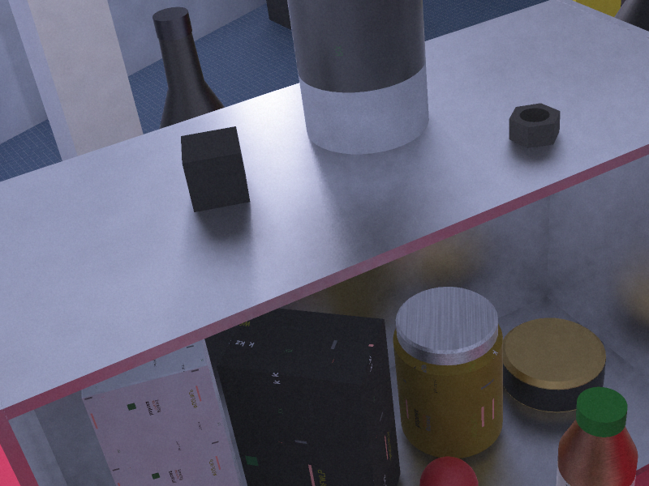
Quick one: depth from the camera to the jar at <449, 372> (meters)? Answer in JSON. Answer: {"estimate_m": 0.637}
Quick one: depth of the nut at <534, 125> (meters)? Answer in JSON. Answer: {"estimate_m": 0.495}
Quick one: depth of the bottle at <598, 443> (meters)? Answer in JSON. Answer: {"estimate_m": 0.547}
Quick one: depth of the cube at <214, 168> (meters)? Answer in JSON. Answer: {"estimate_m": 0.476}
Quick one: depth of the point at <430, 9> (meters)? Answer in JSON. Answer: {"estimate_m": 3.819}
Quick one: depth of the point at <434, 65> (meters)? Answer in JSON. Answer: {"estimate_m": 0.605}
